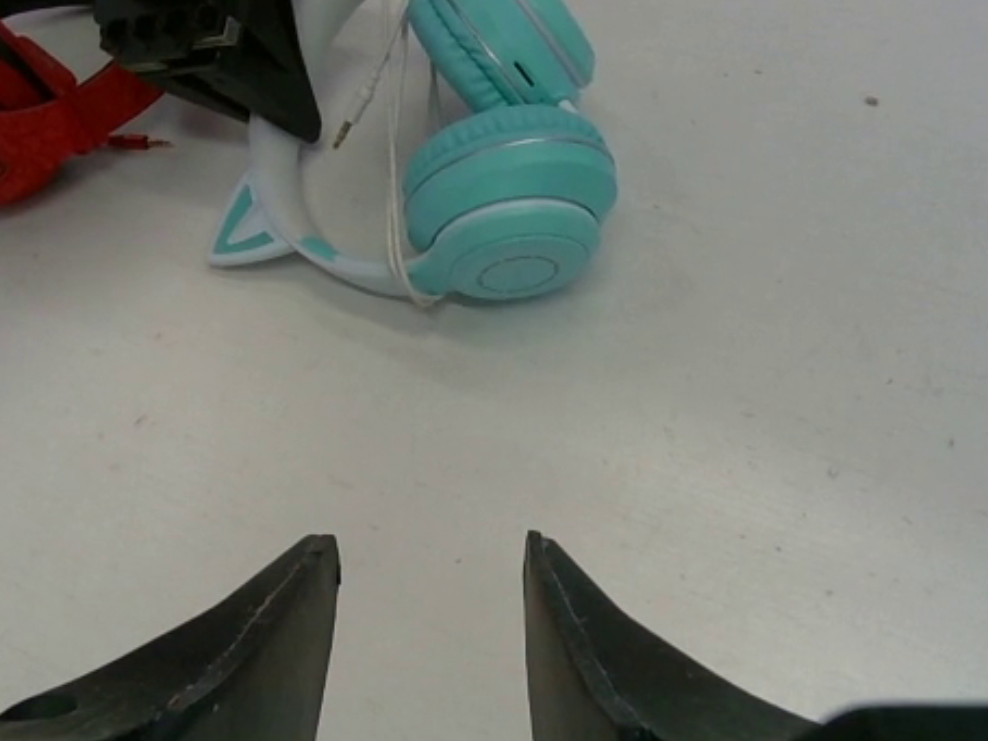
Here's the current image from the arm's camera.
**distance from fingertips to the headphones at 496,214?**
8.2 inches

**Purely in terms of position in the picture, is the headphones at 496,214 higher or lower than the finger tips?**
higher

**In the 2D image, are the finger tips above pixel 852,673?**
yes

